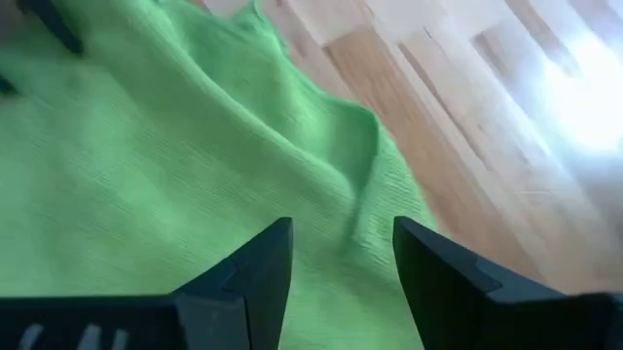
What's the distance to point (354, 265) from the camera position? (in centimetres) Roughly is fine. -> 17 centimetres.
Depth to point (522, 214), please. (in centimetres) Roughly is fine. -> 19 centimetres.
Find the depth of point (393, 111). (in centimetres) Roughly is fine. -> 19 centimetres.
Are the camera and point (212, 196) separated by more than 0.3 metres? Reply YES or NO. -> NO.
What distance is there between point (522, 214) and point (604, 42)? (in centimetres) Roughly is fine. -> 15 centimetres.
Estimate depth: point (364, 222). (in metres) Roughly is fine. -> 0.17 metres.
